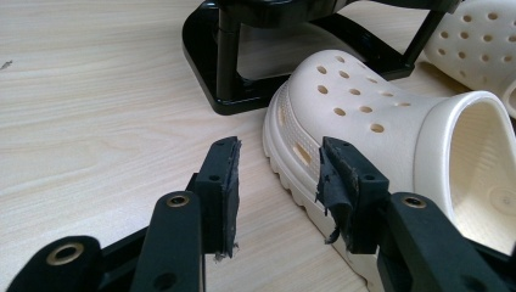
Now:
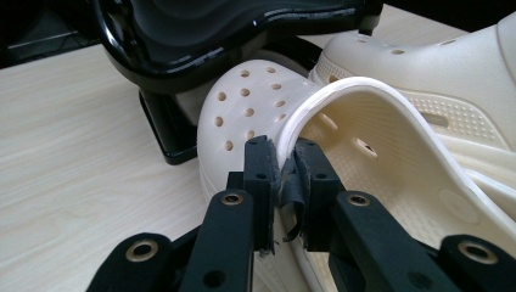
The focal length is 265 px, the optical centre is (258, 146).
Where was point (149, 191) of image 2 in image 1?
[196, 136]
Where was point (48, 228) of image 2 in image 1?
[81, 154]
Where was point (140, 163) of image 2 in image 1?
[184, 107]
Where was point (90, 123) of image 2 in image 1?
[125, 56]
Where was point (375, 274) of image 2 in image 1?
on the gripper
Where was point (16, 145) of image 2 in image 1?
[39, 62]
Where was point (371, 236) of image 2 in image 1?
on the gripper
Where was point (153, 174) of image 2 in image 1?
[200, 120]
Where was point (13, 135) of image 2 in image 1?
[36, 51]
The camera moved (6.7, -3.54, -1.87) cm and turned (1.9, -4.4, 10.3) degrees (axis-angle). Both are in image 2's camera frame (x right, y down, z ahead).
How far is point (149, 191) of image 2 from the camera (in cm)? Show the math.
Match in image 1: (196, 136)
Lens distortion: small
Corrected for the turn = (196, 136) rotated by (-1.9, 4.4, -10.3) degrees = (217, 154)
Parallax in x = 217 − 149 = 68 px
Pixels from centre = 217 − 258 = -41 px
Depth = (focal length × move right − pixels from centre × move ahead) ÷ parallax = (265 × 6.7 − (-41) × (-1.87)) ÷ 68 = (1775.5 − 76.67) ÷ 68 = 1698.83 ÷ 68 = 25.0 cm
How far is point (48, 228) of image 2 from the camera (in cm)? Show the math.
Match in image 1: (81, 154)
Lens distortion: small
Corrected for the turn = (81, 154) rotated by (-1.9, 4.4, -10.3) degrees = (113, 191)
Parallax in x = 113 − 48 = 65 px
Pixels from centre = 113 − 258 = -145 px
Depth = (focal length × move right − pixels from centre × move ahead) ÷ parallax = (265 × 6.7 − (-145) × (-1.87)) ÷ 65 = (1775.5 − 271.15) ÷ 65 = 1504.35 ÷ 65 = 23.1 cm
